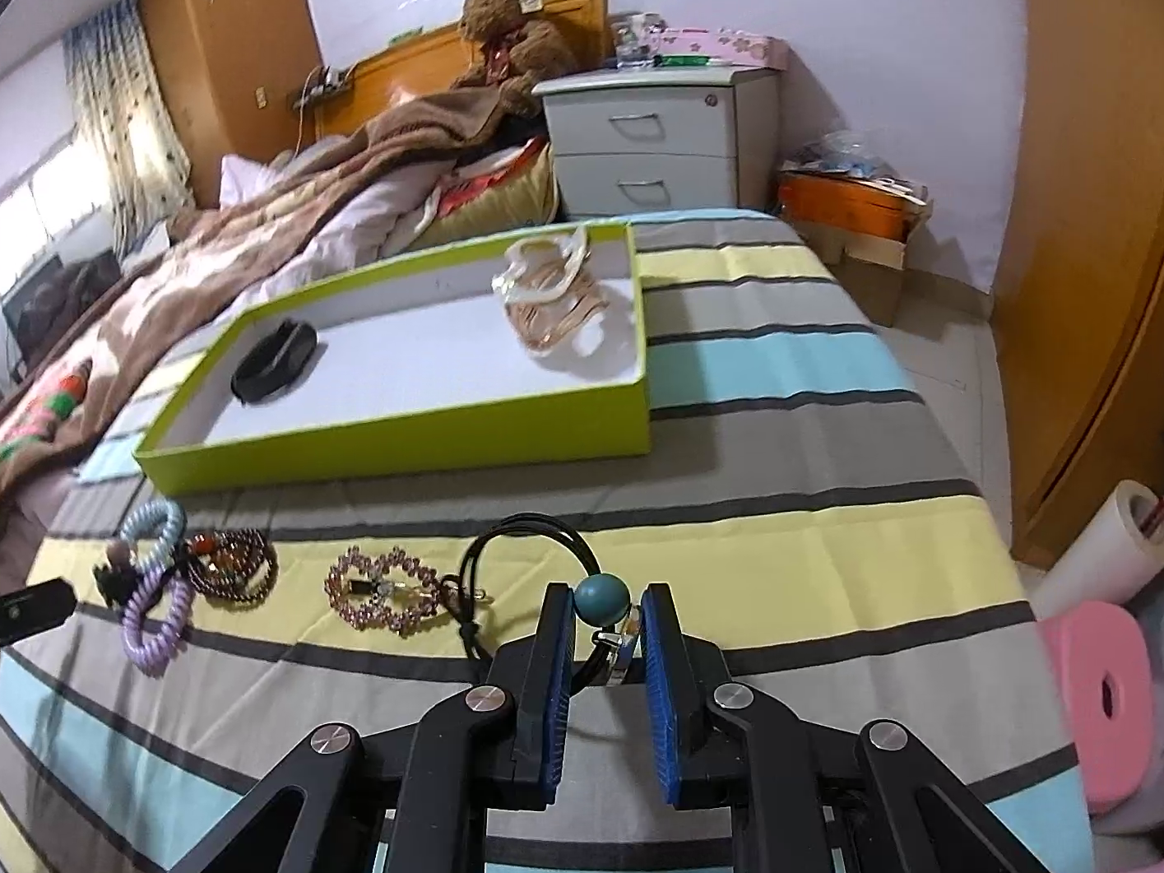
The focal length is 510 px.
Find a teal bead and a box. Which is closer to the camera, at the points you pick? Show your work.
Teal bead: pixel (599, 598), depth ≈ 11.6 cm
Box: pixel (421, 375), depth ≈ 23.5 cm
Compare the depths: 11.6 < 23.5
Closer: teal bead
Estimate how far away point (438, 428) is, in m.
0.17
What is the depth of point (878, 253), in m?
0.89
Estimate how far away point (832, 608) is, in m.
0.13
